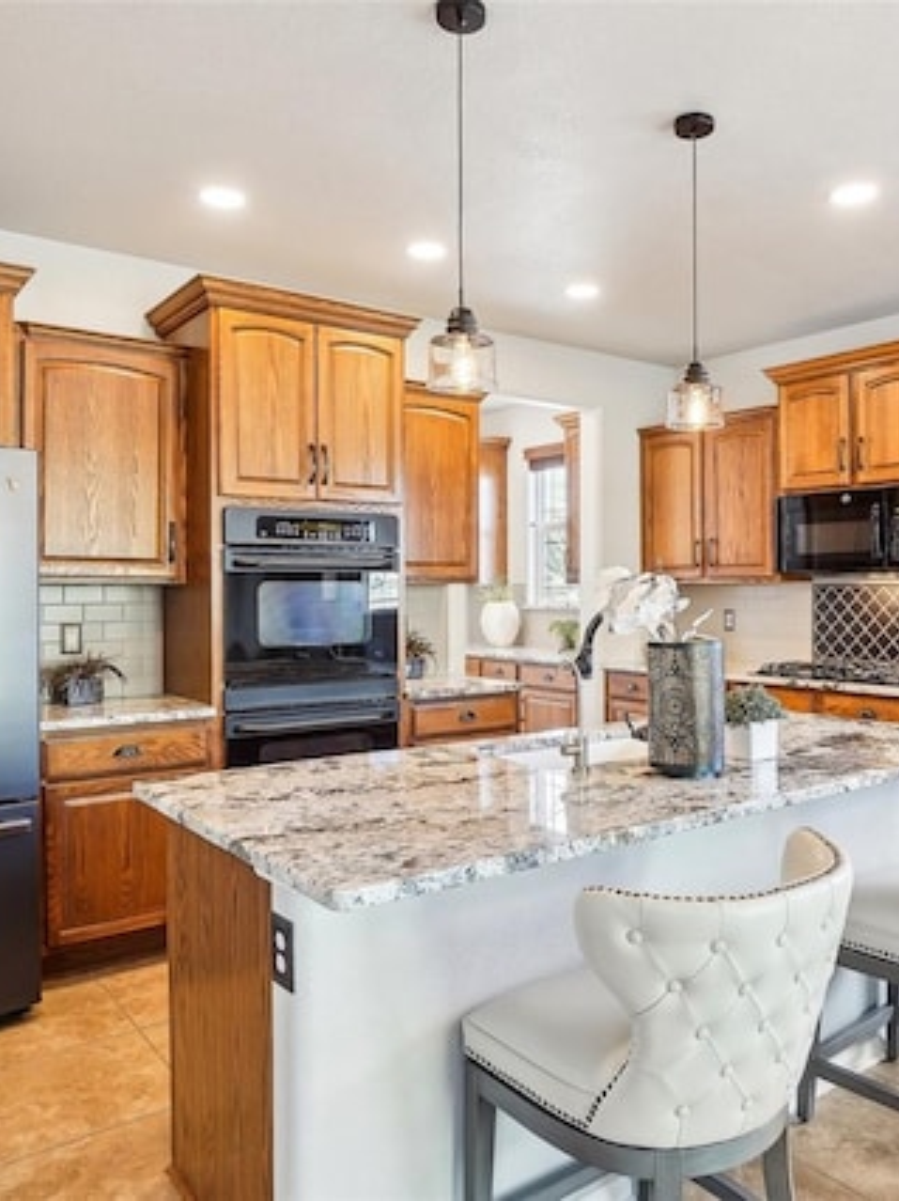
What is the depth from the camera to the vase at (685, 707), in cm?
218.4
